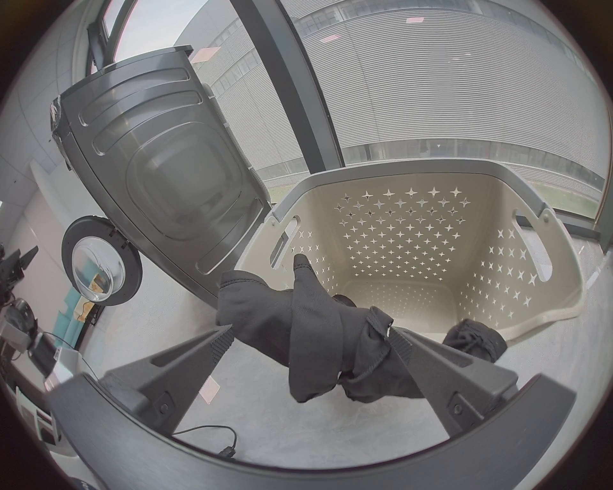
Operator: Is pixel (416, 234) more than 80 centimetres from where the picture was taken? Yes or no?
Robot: no
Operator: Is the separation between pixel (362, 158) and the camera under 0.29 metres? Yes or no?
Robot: no
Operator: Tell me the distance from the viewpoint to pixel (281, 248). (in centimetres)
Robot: 27.5 centimetres
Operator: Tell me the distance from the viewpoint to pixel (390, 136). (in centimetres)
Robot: 48.6 centimetres
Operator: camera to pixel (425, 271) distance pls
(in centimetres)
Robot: 37.2 centimetres
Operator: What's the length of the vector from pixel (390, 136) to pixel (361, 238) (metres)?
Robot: 0.423 metres
